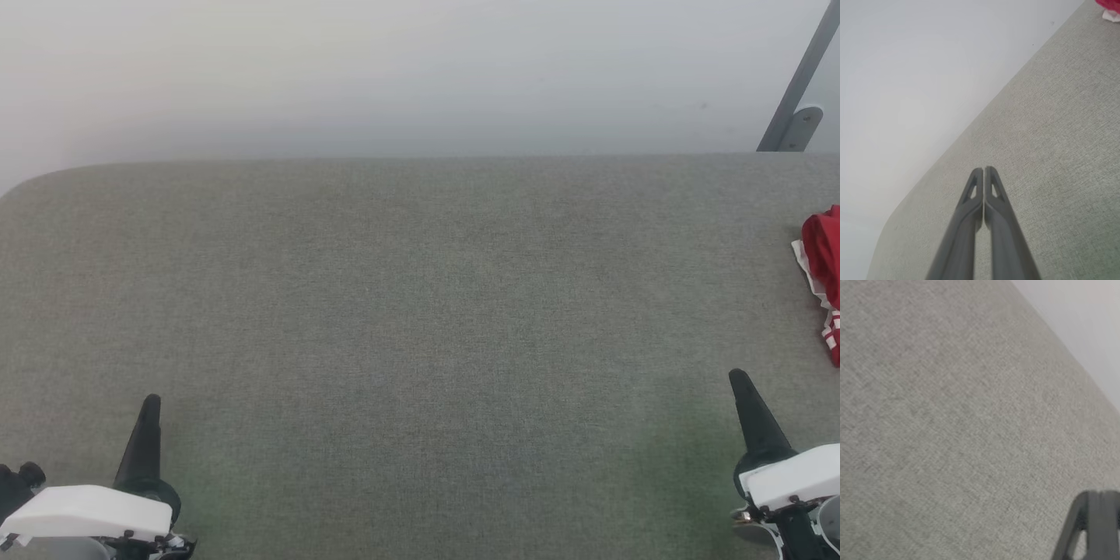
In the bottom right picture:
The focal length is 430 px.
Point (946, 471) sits 0.218 meters from the camera.
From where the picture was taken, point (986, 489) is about 0.228 meters away.
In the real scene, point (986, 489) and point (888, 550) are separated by 0.062 meters, point to point.
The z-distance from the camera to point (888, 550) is 0.181 meters.
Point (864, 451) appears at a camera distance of 0.198 meters.
